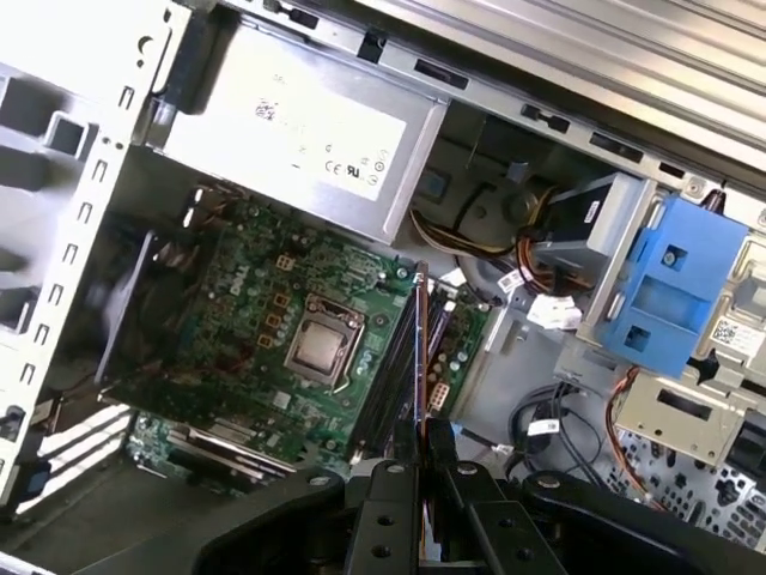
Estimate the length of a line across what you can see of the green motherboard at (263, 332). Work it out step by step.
Actual size ~ 17.4 cm
Edge pixels: (220, 436), (307, 226)
Apparent size = sqrt((307 - 220)**2 + (436 - 226)**2) = 227 px
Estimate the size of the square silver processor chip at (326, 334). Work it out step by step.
Actual size ~ 6.7 cm
Edge pixels: (309, 379), (338, 304)
Apparent size = sqrt((338 - 309)**2 + (379 - 304)**2) = 80 px
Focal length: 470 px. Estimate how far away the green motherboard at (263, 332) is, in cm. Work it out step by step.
Depth = focal length * actual size / apparent size = 470 * 17.4 / 227 = 36.0 cm
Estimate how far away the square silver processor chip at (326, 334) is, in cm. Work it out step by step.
Depth = focal length * actual size / apparent size = 470 * 6.7 / 80 = 39.4 cm
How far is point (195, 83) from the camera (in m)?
0.238
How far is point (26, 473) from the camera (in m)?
0.270
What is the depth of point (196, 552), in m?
0.080
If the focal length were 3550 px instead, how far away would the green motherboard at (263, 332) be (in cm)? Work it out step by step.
Depth = focal length * actual size / apparent size = 3550 * 17.4 / 227 = 272.1 cm
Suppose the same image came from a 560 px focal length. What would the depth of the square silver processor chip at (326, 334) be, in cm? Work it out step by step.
Depth = focal length * actual size / apparent size = 560 * 6.7 / 80 = 46.9 cm
